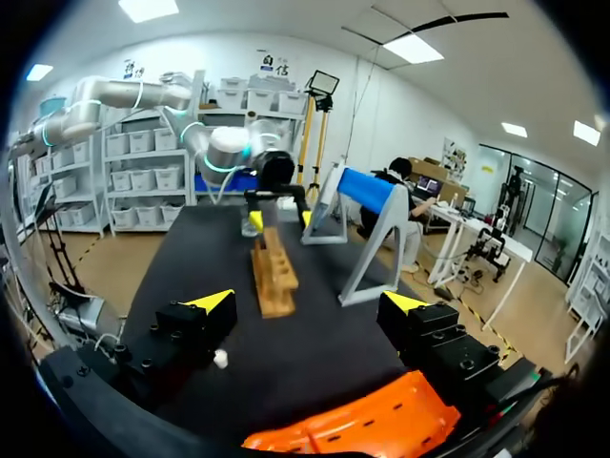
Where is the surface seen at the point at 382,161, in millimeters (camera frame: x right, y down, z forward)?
(1208, -1003, 3049)

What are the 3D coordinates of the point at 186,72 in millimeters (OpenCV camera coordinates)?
(-1519, -1864, 1603)

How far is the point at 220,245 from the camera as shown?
577 mm

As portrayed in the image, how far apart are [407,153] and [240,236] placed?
11.290 feet

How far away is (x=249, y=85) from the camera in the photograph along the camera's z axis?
1.96 meters

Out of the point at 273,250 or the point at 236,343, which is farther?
the point at 273,250

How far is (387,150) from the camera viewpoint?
299.5cm

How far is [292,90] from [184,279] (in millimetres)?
2533

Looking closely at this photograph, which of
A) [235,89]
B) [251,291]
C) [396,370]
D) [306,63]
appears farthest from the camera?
[306,63]

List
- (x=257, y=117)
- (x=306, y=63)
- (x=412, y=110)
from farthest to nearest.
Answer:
(x=412, y=110) > (x=306, y=63) > (x=257, y=117)

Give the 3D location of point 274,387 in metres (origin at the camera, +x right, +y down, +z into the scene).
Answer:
(-0.051, 0.245, 0.222)

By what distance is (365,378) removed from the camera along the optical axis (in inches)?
9.69

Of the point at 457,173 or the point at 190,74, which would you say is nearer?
the point at 190,74

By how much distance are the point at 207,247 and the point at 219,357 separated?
389 mm

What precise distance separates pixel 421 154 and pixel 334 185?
3.65m

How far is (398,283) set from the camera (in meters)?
0.50

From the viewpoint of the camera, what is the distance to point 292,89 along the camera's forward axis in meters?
2.16

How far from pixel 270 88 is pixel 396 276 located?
2.52 meters

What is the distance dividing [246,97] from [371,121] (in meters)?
1.89

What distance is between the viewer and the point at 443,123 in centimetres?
316.1

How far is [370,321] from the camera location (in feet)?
1.23

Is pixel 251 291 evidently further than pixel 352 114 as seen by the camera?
No

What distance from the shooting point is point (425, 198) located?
1847 millimetres
